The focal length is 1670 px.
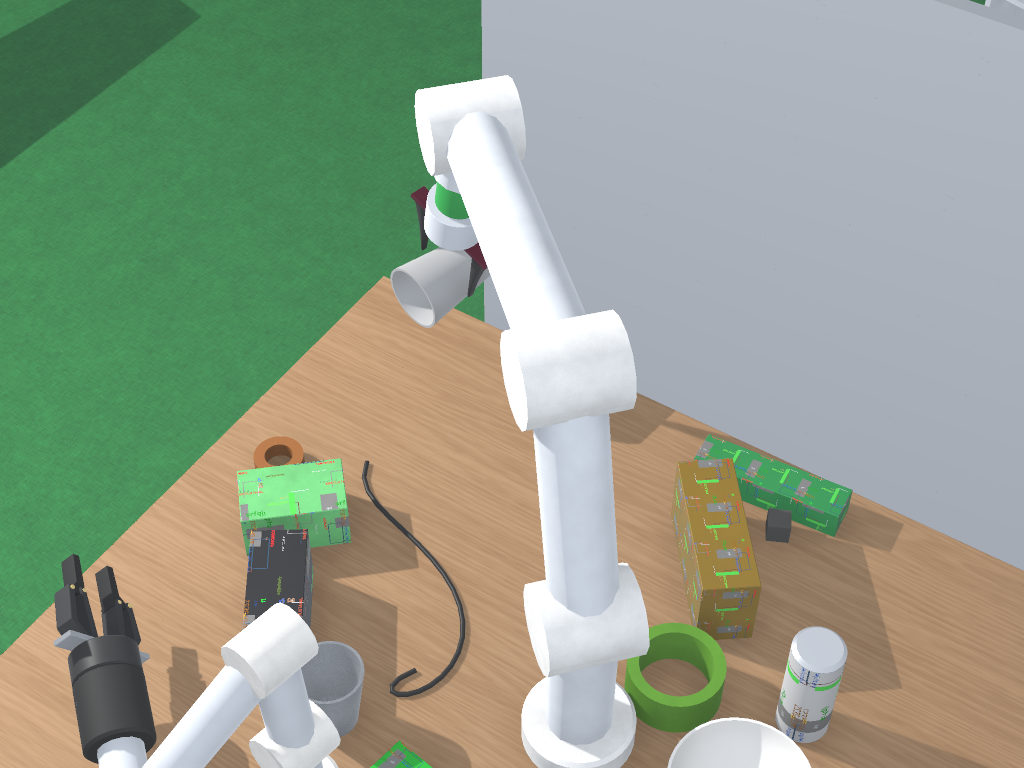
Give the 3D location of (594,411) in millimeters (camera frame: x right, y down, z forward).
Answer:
(68, 23, 1385)

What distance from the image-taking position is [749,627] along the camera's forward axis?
5.709ft

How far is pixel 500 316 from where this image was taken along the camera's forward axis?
2.461 meters

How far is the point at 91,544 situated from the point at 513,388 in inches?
68.50

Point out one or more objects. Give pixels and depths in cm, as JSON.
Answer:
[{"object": "can", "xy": [810, 684], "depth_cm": 159.0}]

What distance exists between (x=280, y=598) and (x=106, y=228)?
1999 millimetres

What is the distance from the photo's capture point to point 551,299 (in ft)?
4.666

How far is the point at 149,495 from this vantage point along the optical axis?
119.09 inches

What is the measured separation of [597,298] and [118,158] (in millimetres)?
1717

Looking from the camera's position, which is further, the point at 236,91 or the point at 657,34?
the point at 236,91

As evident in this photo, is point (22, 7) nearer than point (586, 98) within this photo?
No

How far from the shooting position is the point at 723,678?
1.665m

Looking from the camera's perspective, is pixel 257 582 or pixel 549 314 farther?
pixel 257 582

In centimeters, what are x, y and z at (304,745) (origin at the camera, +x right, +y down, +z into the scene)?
(-18.9, 33.0, 152.4)

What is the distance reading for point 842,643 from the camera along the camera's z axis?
159.1cm

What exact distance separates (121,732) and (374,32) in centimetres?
270.1

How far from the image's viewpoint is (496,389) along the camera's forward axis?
78.52 inches

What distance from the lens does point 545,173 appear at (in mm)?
2212
